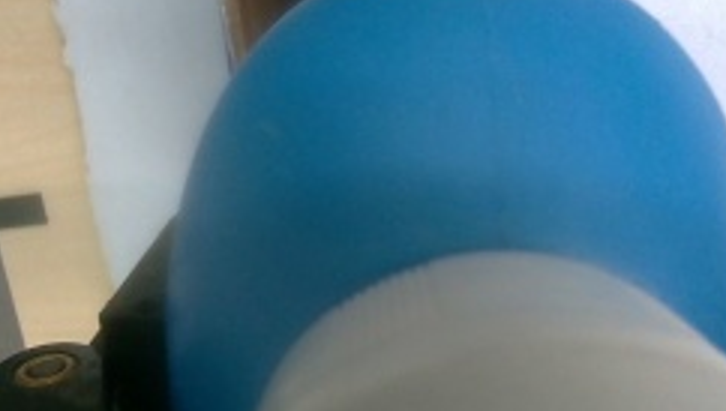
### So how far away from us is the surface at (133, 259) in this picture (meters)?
The depth is 0.424 meters.

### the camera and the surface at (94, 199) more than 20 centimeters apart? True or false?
true

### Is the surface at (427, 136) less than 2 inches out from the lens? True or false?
false

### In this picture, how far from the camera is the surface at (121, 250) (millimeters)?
It's 424 millimeters away.

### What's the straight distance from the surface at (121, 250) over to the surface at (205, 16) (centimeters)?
16.0 centimeters or so.

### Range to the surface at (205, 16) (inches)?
It's about 15.2 inches away.

